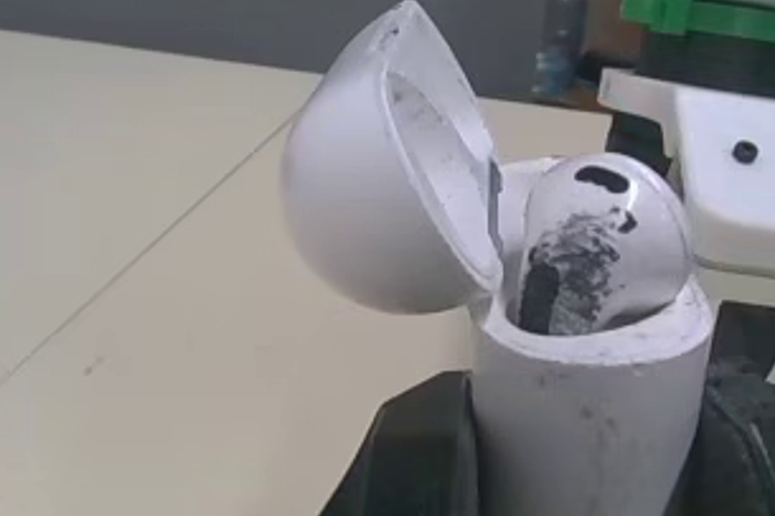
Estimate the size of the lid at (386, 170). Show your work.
True span ≈ 2.2 cm
Opposite edges: (343, 55), (439, 312)
Span in pixels = √((439 - 343)² + (312 - 55)²) = 274 px
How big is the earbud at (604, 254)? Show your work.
True span ≈ 1.4 cm
Opposite edges: (604, 156), (604, 329)
Span in pixels = 329 - 156 = 173 px
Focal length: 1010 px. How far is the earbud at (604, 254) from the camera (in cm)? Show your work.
Depth = focal length · true span / span in pixels = 1010 · 1.4 / 173 = 8.2 cm
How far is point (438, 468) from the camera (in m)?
0.074
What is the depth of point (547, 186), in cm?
8.2
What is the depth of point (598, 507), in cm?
8.0
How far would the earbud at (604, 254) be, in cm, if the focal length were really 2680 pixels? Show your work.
Depth = focal length · true span / span in pixels = 2680 · 1.4 / 173 = 21.7 cm
